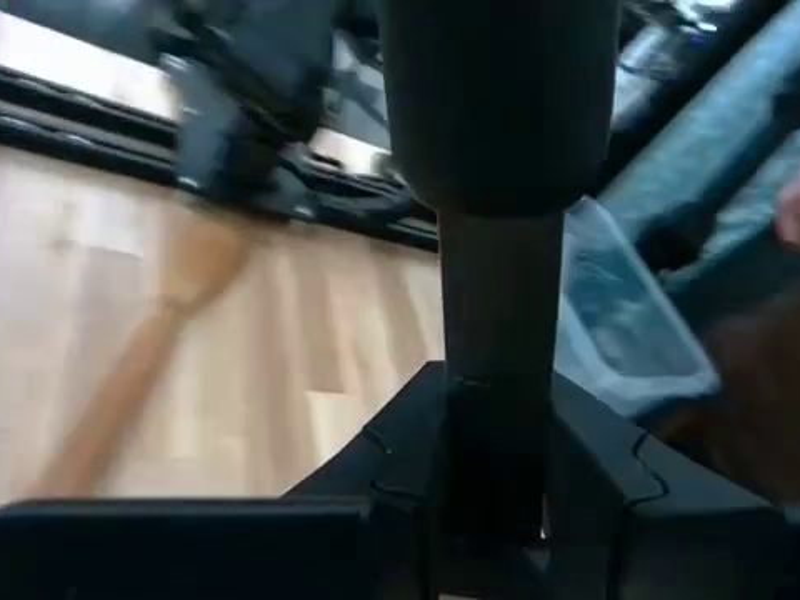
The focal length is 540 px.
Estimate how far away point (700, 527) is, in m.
0.050
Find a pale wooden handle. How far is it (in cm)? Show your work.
Location: (75, 469)
Edge pixels: (94, 396), (134, 420)
Apparent size = sqrt((134 - 94)**2 + (420 - 396)**2) = 47 px
Real size ~ 2.8 cm
Distance = focal length * real size / apparent size = 540 * 2.8 / 47 = 32.2 cm
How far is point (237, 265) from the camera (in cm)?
47.2
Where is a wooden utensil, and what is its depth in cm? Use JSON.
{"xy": [205, 235], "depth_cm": 46.7}
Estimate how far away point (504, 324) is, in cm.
7.6
